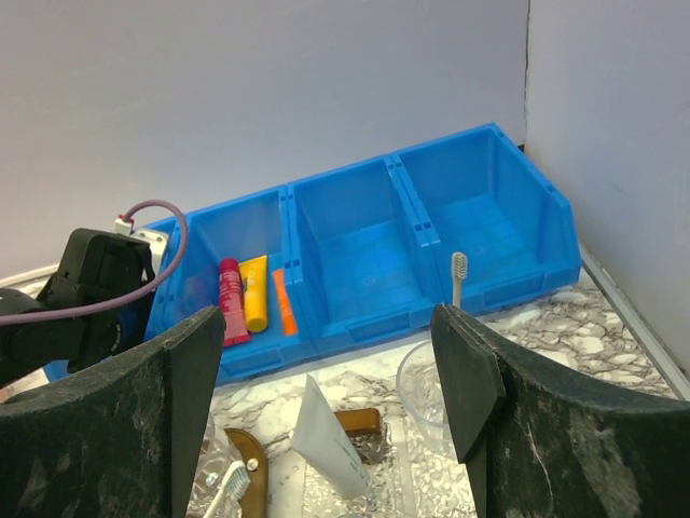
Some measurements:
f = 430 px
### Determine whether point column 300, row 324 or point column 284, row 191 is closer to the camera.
point column 300, row 324

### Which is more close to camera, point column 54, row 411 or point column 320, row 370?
point column 54, row 411

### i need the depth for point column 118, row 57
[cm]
58.5cm

